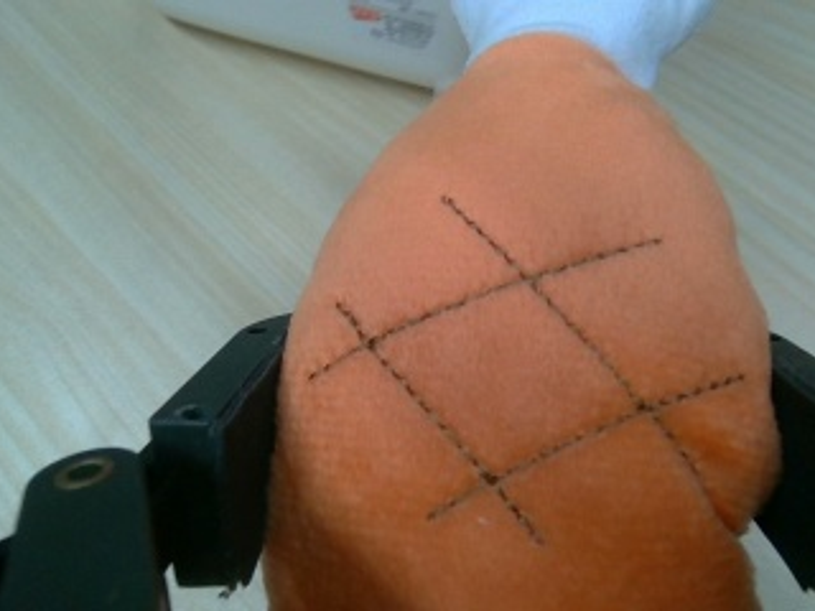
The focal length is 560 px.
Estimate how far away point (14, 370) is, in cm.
16.1
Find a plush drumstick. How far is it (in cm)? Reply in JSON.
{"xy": [525, 464], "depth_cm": 6.3}
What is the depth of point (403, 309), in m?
0.069
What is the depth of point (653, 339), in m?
0.065
